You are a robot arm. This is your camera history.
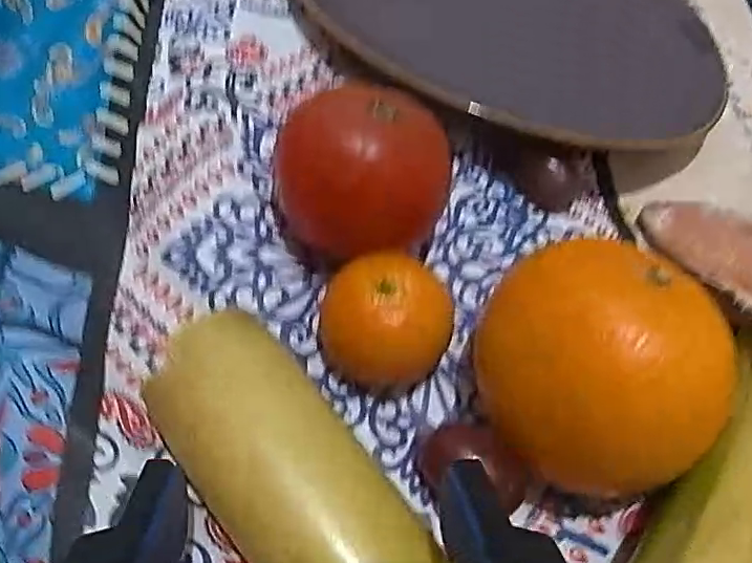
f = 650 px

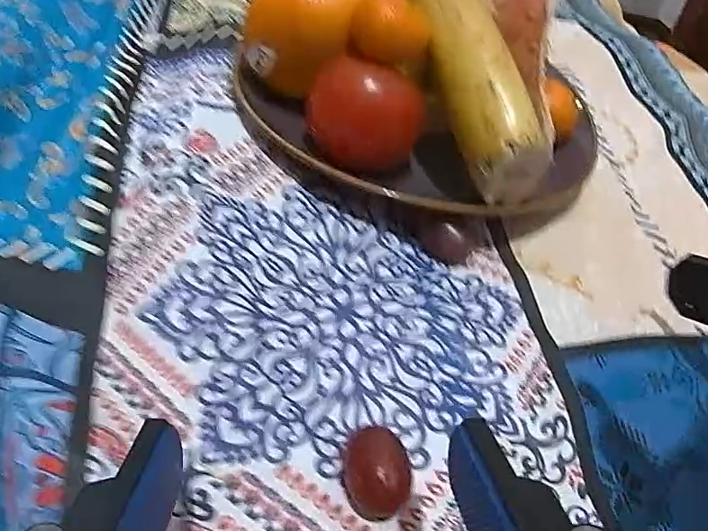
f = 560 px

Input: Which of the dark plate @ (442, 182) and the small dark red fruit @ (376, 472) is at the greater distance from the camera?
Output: the dark plate
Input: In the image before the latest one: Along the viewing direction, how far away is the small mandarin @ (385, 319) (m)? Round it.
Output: 0.15 meters
